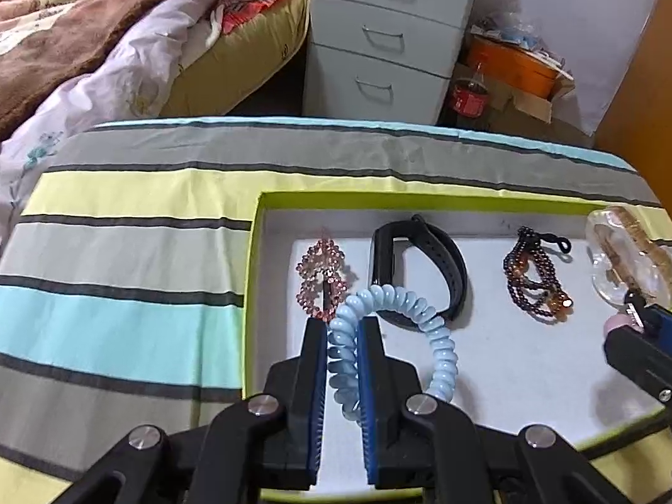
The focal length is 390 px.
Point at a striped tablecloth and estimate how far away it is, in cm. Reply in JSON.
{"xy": [114, 274], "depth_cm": 19.2}
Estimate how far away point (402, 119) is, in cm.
101.6
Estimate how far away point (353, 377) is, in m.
0.124
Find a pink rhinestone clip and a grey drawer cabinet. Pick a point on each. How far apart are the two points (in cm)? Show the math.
Pink rhinestone clip: at (321, 277), depth ≈ 20.5 cm
Grey drawer cabinet: at (389, 34), depth ≈ 84.9 cm
Difference in the image plane ≈ 51.3 cm
Depth difference = 84.9 - 20.5 = 64.4 cm
Total distance = sqrt(difference in the image plane^2 + depth difference^2) = sqrt(51.3^2 + 64.4^2) = 82.3 cm
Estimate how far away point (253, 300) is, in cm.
17.2
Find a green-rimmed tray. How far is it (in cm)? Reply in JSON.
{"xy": [254, 274], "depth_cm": 18.1}
